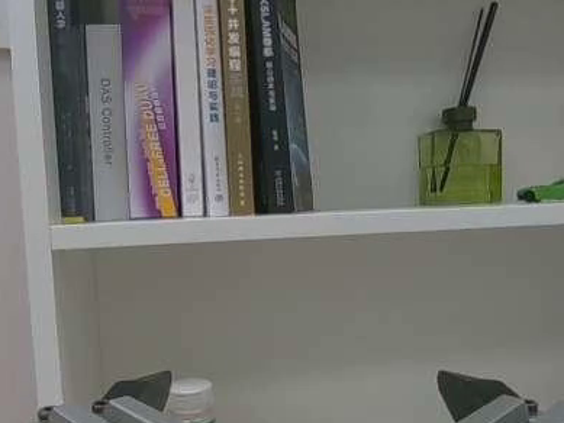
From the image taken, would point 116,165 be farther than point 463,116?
No

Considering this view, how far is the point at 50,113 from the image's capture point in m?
0.448

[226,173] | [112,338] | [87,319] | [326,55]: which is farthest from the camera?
[326,55]

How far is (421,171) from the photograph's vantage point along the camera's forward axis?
2.331ft

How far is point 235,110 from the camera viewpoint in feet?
1.587

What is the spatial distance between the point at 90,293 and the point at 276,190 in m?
0.252

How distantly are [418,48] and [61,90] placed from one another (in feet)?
1.454

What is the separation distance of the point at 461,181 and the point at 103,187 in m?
0.424

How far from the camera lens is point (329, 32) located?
699 millimetres

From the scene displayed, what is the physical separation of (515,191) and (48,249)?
0.556 meters

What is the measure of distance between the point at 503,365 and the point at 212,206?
0.493m

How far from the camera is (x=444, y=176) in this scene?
0.695 meters

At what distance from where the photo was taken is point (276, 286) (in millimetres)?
692

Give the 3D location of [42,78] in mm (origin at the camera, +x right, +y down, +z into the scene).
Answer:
(-177, -98, 425)

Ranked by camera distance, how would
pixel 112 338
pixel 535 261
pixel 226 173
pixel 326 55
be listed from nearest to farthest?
pixel 226 173 < pixel 112 338 < pixel 326 55 < pixel 535 261

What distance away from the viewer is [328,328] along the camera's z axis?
0.705 meters

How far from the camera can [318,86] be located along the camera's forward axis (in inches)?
27.45

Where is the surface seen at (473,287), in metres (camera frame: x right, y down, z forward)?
(0.250, 0.100, 0.743)

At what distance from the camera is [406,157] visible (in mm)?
722

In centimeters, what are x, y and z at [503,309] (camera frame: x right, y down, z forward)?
(29.5, 13.1, 75.3)

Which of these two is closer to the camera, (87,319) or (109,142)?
(109,142)

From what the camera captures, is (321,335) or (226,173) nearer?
(226,173)

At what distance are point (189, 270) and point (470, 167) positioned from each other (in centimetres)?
36.0
